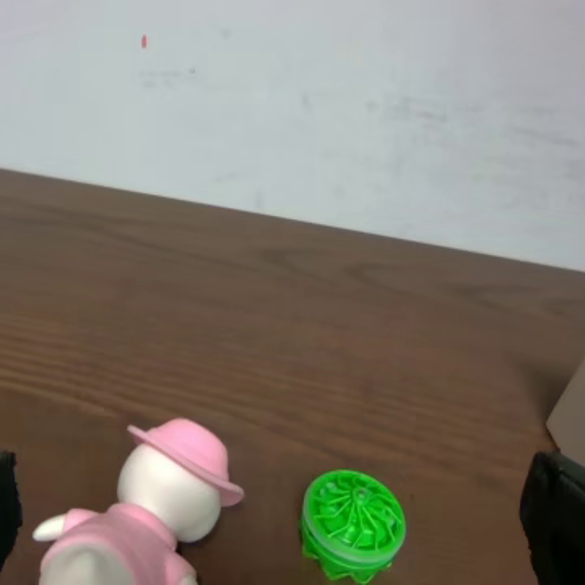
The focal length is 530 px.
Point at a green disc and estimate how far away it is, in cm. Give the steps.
Position in the image: (351, 522)
Edges: (301, 519), (404, 533)
Size in pixels = sqrt((404 - 301)^2 + (533 - 519)^2) = 104 px
True size: about 5.0 cm
Distance = focal length * true size / size in pixels = 530 * 5.0 / 104 = 25.5 cm
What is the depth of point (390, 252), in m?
0.58
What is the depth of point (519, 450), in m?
0.35
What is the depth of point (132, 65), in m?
0.55
